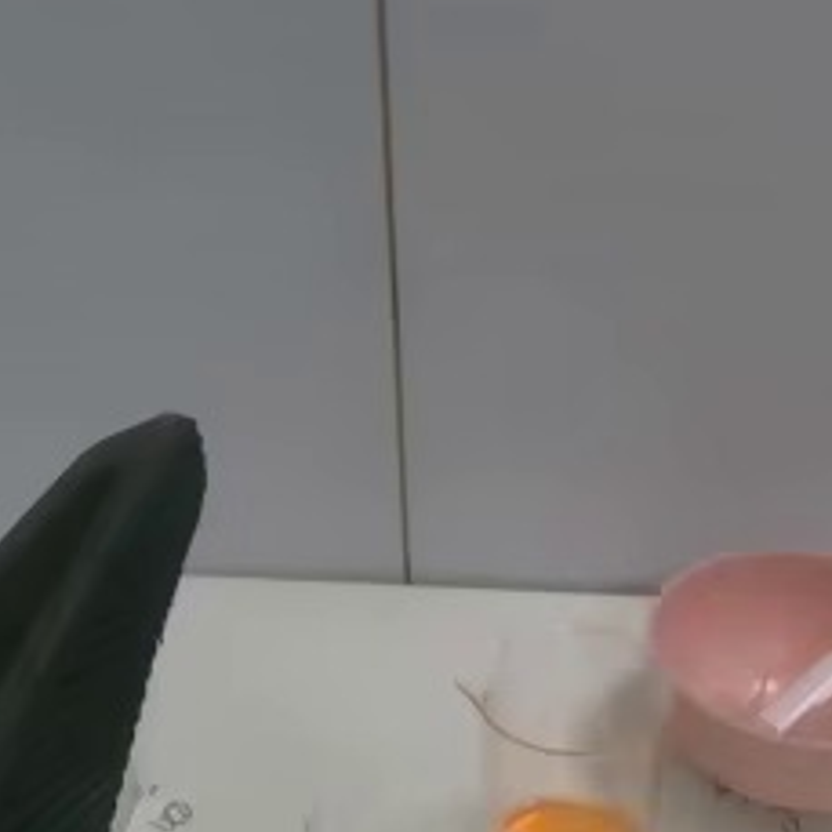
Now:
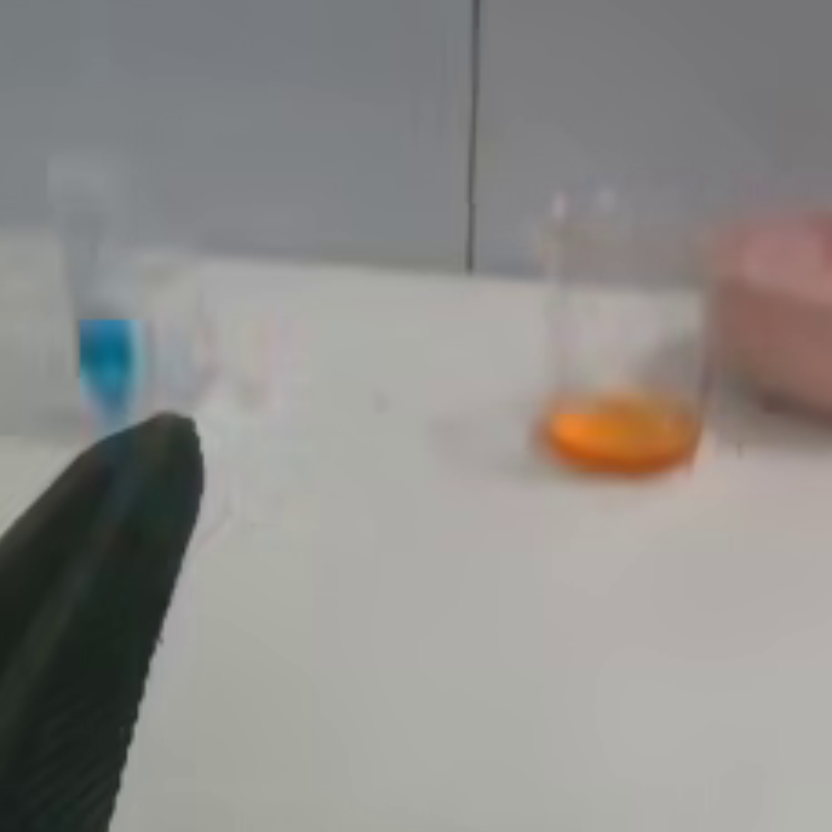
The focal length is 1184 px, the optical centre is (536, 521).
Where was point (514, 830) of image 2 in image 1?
out of view
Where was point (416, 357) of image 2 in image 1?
[348, 739]
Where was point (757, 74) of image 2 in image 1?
[693, 392]
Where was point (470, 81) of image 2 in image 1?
[389, 407]
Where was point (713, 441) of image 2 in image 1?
out of view
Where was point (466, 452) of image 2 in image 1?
out of view
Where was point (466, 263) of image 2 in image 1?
[402, 577]
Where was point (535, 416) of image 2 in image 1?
out of view
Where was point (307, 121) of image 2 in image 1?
[218, 450]
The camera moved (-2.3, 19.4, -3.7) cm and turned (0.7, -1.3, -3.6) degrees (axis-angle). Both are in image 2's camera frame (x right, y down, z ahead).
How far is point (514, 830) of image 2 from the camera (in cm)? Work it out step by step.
Same point in image 1: out of view, so can't triangulate
Depth ≈ 34.0 cm
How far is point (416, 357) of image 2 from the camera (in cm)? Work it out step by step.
Same point in image 1: (348, 739)
Lens distortion: small
Without the rotation = (348, 739) rotated by (-0.7, 1.3, 3.6) degrees = (361, 742)
Shift in y = 742 - 357 = 385 px
Pixels from centre = 742 - 521 = 221 px
Depth = (focal length * move down - pixels from centre * move ahead) / shift = (1184 * 19.4 - 221 * (-3.7)) / 385 = (22969.6 - (-817.7)) / 385 = 23787.3 / 385 = 61.8 cm
